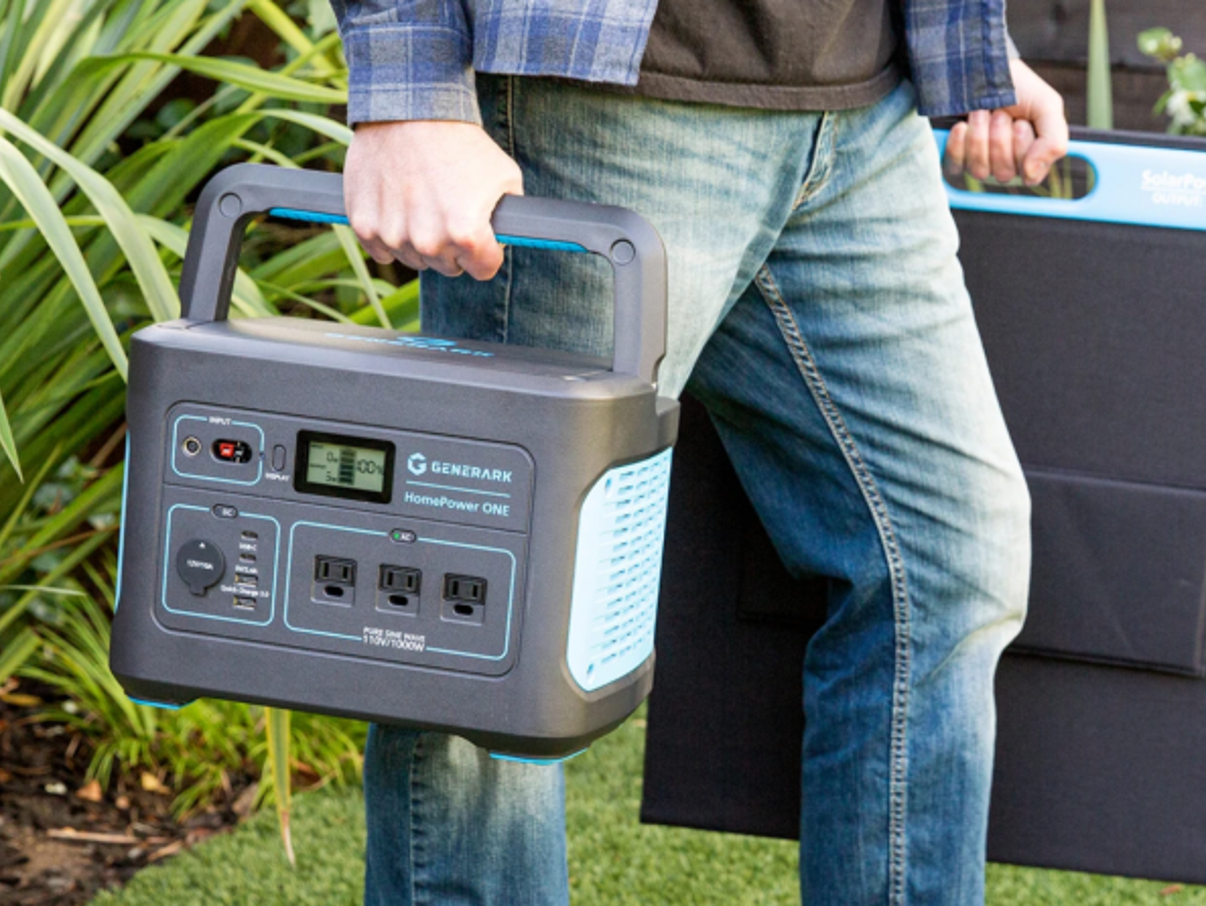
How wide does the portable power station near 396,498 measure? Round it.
0.3 m, roughly.
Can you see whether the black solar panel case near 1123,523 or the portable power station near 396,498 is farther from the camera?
The farther one is the black solar panel case.
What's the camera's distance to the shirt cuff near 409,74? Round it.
That's 1.4 m.
